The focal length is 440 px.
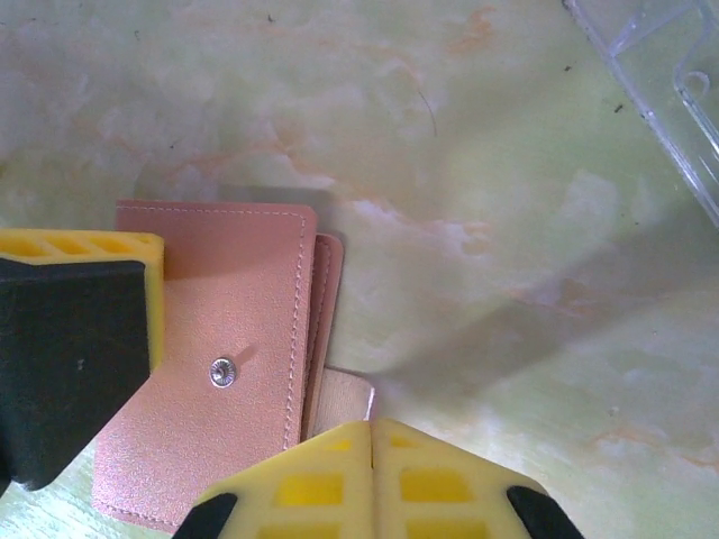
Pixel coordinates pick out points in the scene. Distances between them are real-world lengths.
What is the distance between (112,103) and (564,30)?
0.498 ft

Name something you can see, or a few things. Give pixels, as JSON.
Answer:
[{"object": "clear plastic tray", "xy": [663, 89]}]

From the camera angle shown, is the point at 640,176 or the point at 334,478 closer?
the point at 334,478

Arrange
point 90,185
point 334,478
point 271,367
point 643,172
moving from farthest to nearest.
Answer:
point 90,185
point 271,367
point 643,172
point 334,478

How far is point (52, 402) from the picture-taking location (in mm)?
94

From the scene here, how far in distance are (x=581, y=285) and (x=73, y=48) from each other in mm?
195

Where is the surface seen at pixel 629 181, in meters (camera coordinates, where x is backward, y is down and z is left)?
(-0.113, -0.023, -0.069)

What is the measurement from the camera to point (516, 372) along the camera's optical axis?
122mm

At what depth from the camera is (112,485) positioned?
14.9cm

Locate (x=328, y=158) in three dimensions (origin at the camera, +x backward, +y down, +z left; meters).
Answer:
(-0.136, -0.035, 0.011)

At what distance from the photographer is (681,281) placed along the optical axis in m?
0.110

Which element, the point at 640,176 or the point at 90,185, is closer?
the point at 640,176

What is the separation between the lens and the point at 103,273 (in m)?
0.094

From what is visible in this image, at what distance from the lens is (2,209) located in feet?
0.578

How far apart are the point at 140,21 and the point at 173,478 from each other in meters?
0.159

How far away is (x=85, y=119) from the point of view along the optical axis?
0.162 m

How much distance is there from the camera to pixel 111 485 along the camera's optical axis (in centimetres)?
14.9

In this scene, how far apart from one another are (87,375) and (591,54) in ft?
0.489
